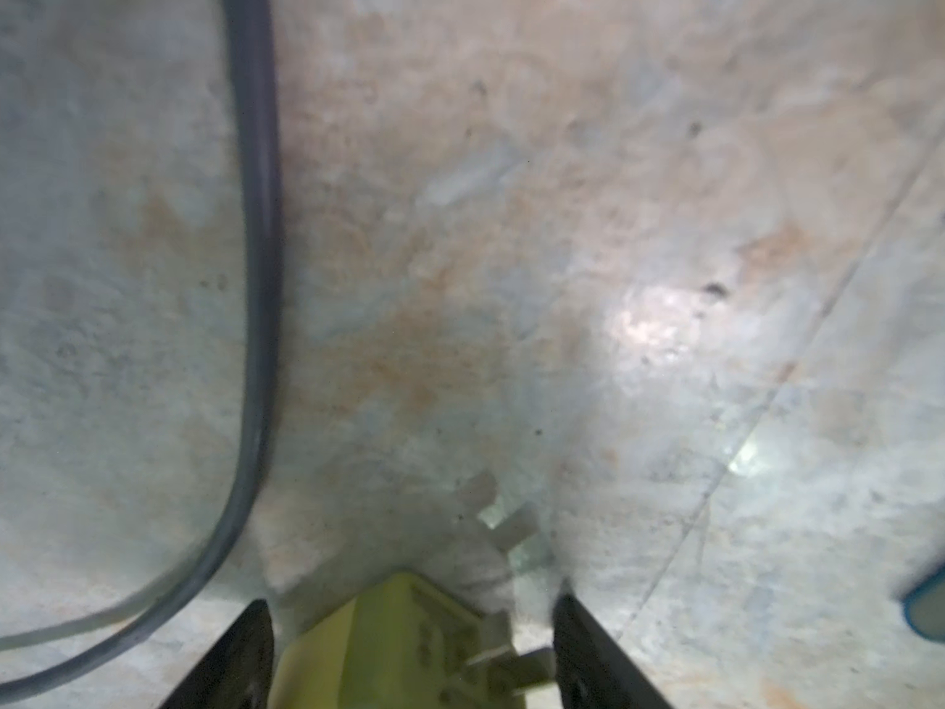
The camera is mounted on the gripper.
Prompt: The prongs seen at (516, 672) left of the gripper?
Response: no

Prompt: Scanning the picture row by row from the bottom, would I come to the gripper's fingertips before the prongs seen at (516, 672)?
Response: no

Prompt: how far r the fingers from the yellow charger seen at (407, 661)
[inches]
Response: 0.9 inches

